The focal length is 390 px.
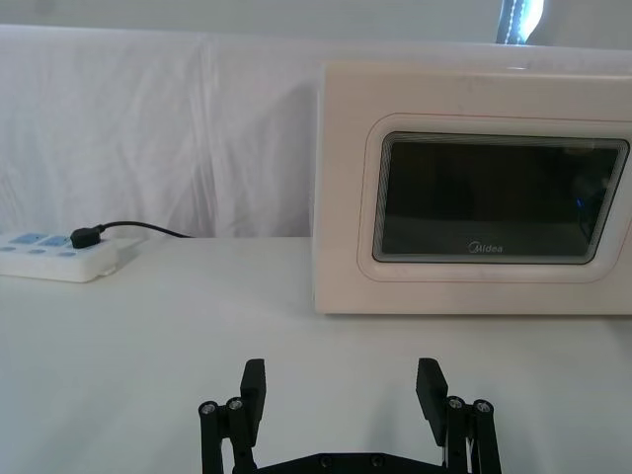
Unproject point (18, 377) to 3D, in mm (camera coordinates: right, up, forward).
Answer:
(-250, -117, 322)

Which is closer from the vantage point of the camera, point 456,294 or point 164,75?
point 456,294

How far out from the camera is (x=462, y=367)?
1.134 feet

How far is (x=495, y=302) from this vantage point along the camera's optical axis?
40.1 cm

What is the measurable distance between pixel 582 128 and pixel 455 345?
22.4 centimetres

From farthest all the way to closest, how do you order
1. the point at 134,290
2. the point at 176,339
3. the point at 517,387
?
the point at 134,290
the point at 176,339
the point at 517,387

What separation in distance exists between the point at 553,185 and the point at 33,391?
0.481m

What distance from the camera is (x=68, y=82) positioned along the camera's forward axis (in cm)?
58.1

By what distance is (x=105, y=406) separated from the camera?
0.297 m

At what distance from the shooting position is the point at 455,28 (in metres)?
0.835

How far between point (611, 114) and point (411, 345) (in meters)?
0.269

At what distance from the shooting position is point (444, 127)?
0.330 meters

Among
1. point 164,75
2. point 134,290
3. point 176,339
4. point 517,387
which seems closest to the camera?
point 517,387

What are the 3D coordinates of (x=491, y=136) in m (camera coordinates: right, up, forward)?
(0.149, 0.087, 0.338)

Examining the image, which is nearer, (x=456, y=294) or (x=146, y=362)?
(x=146, y=362)

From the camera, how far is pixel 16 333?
376 millimetres

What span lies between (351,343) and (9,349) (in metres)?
0.314

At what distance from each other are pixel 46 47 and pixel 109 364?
49.7cm

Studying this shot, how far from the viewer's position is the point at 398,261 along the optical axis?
38.1 centimetres

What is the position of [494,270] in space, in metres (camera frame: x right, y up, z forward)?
(0.174, -0.033, 0.389)

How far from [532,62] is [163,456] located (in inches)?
29.16

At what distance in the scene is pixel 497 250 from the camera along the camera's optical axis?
1.264 ft

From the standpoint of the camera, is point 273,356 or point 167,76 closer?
point 273,356
